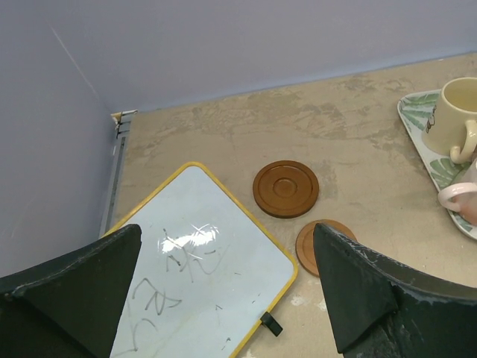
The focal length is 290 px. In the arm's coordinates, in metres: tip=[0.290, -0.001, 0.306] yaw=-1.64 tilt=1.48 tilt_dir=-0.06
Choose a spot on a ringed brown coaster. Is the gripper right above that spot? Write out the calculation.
Ringed brown coaster: pixel (285, 188)
Going straight down, the gripper lands at: (265, 326)
Gap right in the image ≈ 0.043 m
Gap up in the image ≈ 0.215 m
Image right, in the arm's axes = (cos(yaw), sin(yaw)) = (cos(-1.64), sin(-1.64)) = (-0.069, -0.998)
Image up, in the arm's axes = (-sin(yaw), cos(yaw)) = (0.998, -0.069)
Move = gap right * image right + gap up * image up = 0.043 * (-0.069, -0.998) + 0.215 * (0.998, -0.069) = (0.212, -0.058) m
Target = tip + move = (0.290, -0.001) + (0.212, -0.058) = (0.502, -0.059) m
Length of the move = sqrt(0.212^2 + (-0.058)^2) = 0.220 m
Lined up (within 0.02 m)? 0.220 >= 0.02, so no
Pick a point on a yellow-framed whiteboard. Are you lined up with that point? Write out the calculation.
Yellow-framed whiteboard: pixel (194, 276)
Going straight down, the gripper lands at: (265, 326)
Gap right in the image ≈ -0.081 m
Gap up in the image ≈ 0.050 m
Image right, in the arm's axes = (cos(yaw), sin(yaw)) = (cos(-1.64), sin(-1.64)) = (-0.069, -0.998)
Image up, in the arm's axes = (-sin(yaw), cos(yaw)) = (0.998, -0.069)
Move = gap right * image right + gap up * image up = -0.081 * (-0.069, -0.998) + 0.050 * (0.998, -0.069) = (0.055, 0.077) m
Target = tip + move = (0.290, -0.001) + (0.055, 0.077) = (0.345, 0.076) m
Length of the move = sqrt(0.055^2 + 0.077^2) = 0.095 m
Lined up (within 0.02 m)? 0.095 >= 0.02, so no
